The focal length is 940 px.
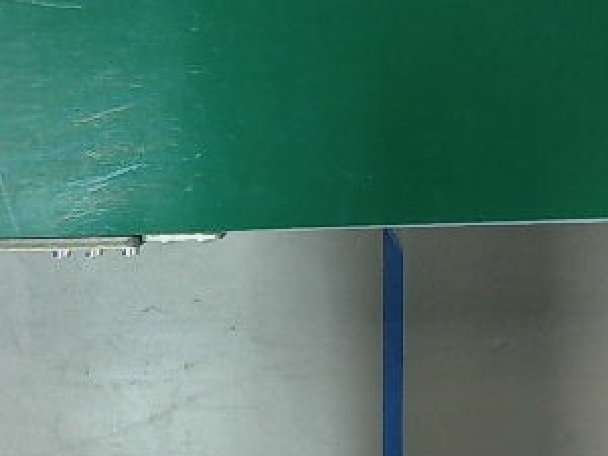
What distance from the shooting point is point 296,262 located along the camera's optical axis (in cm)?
45.8

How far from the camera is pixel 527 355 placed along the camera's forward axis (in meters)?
0.461

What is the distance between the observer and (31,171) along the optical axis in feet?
1.258

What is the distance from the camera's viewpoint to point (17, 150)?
1.255 feet

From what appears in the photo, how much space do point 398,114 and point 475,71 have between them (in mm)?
35

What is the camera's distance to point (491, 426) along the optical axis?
467 millimetres

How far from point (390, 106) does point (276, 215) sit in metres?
0.064

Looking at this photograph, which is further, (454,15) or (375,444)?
(375,444)

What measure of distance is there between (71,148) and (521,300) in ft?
0.737

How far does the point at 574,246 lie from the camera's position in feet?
1.487

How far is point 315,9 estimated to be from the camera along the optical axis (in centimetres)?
37.3

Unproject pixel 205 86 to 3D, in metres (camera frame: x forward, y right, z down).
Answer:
(0.378, -0.040, -0.057)

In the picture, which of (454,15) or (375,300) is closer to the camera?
(454,15)

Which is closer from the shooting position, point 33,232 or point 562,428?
point 33,232

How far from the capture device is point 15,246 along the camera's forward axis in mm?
387

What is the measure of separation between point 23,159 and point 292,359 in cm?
16.5

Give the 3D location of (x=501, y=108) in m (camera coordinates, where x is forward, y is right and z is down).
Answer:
(0.376, 0.079, -0.048)

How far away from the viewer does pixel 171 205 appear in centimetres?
38.4

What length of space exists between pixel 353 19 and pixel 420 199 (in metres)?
0.077

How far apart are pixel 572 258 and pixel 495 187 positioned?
3.79 inches

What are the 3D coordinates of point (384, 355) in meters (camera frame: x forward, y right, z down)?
(0.463, 0.039, 0.063)
